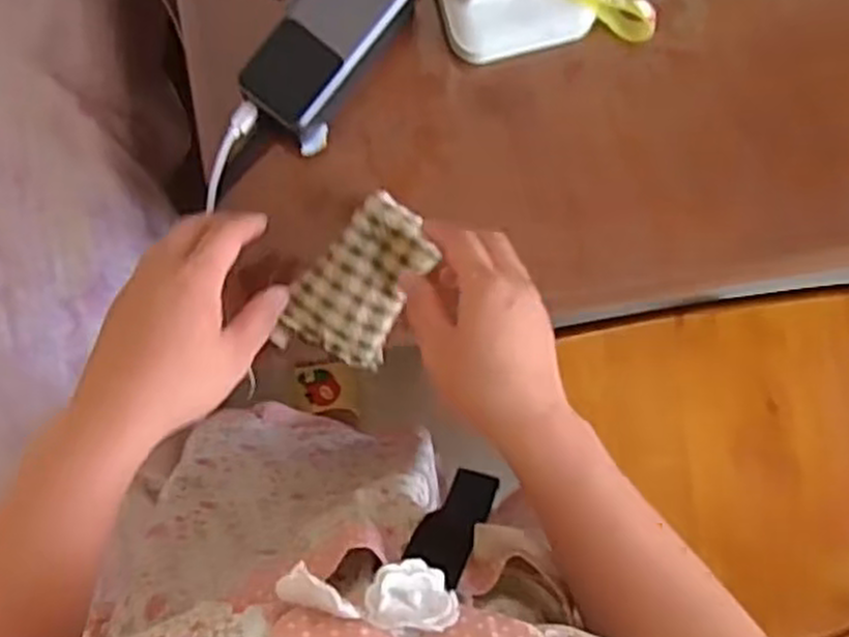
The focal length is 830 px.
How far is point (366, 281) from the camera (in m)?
0.548
